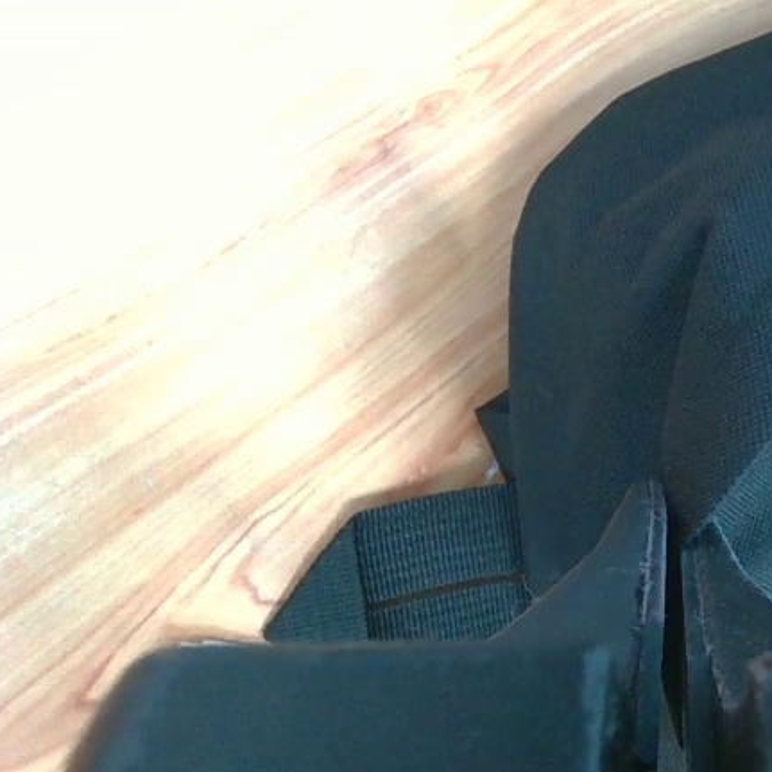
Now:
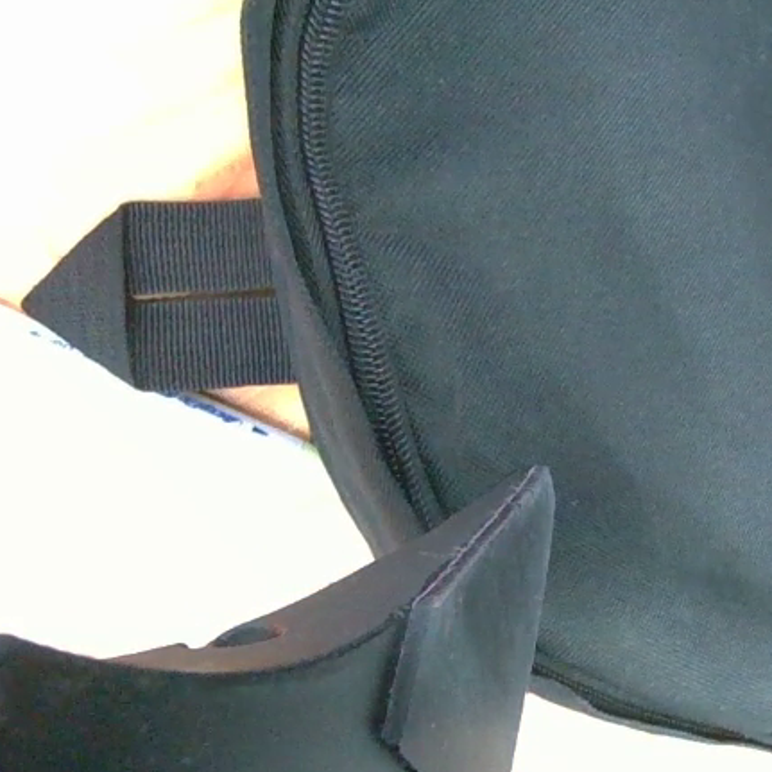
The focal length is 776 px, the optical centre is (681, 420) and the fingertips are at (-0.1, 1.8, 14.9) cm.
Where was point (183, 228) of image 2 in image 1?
[412, 525]
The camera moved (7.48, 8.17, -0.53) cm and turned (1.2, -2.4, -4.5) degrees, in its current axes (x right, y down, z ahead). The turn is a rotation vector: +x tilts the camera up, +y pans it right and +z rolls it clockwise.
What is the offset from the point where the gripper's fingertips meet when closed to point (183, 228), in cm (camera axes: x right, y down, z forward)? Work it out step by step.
Match in image 1: (412, 525)
Lens distortion: small
Without the rotation = (412, 525) rotated by (-1.2, 2.4, 4.5) degrees = (439, 520)
Parallax in y = 520 − 228 = 292 px
Pixels from centre = 520 − 420 = 100 px
Depth = (focal length × move down − pixels from centre × move ahead) ÷ parallax = (776 × 8.17 − 100 × (-0.53)) ÷ 292 = (6339.92 − (-53)) ÷ 292 = 6392.92 ÷ 292 = 21.9 cm
Right of the camera ≈ -14.3 cm
Down from the camera ≈ -5.5 cm
From the fingertips = (right, down, depth) − fingertips = (-14.3, -5.5, 21.9) − (-0.1, 1.8, 14.9) = (-14.2, -7.3, 7.0) cm
If I closed now, would that point be between the fingertips? no
